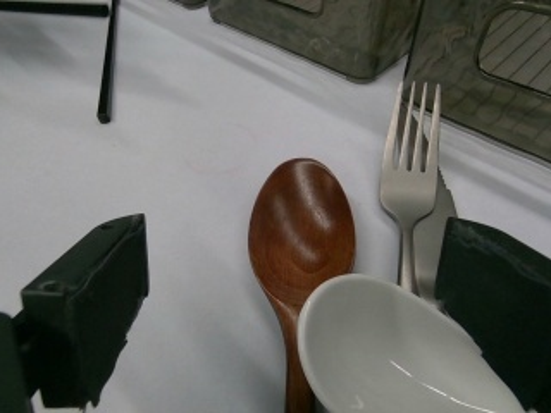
Where in the image can you see the brown wooden spoon?
x=302, y=228
Give a pixel on a knife, and its distance along the optical axis in centimeters.
x=433, y=233, 15.1 cm
How far would I have to move to get from the point at x=538, y=255 to the point at x=6, y=276 in a straight line? Reply in plain English.
They're about 18.2 cm apart.
Find a metal fork. Give the pixel, then the depth in centimeters.
x=408, y=184, 16.4 cm
